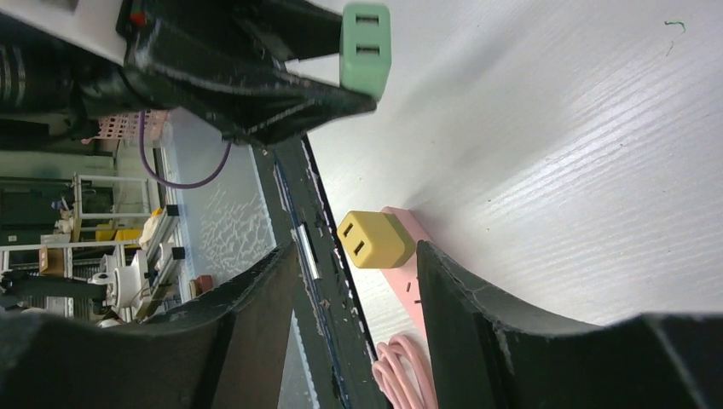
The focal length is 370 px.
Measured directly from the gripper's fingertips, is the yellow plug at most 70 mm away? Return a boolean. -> false
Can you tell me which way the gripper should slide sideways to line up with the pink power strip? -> right
